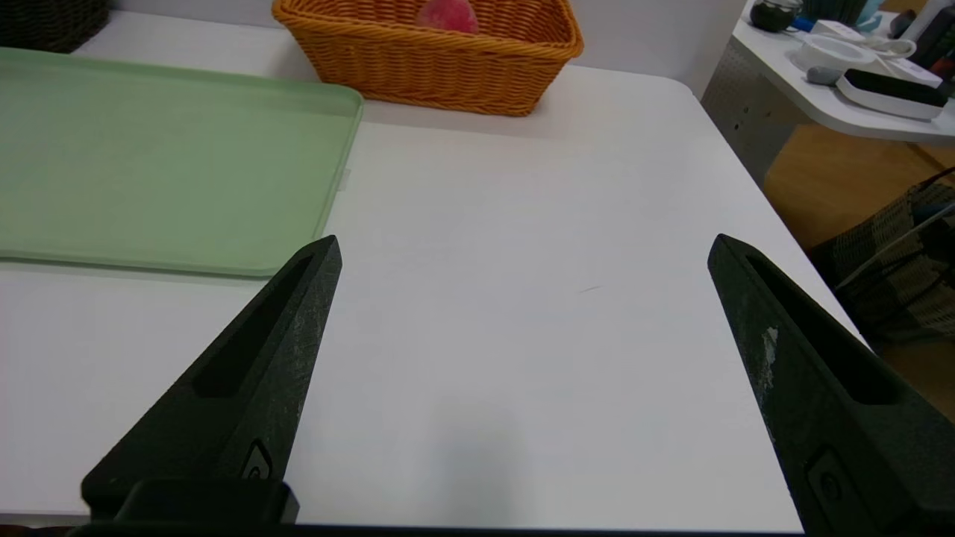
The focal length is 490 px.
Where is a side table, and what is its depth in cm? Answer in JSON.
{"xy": [843, 112], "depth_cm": 64.8}
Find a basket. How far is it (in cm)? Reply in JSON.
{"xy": [448, 68], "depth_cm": 46.9}
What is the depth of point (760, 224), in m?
0.442
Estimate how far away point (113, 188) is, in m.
0.362
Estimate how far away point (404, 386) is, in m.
0.279
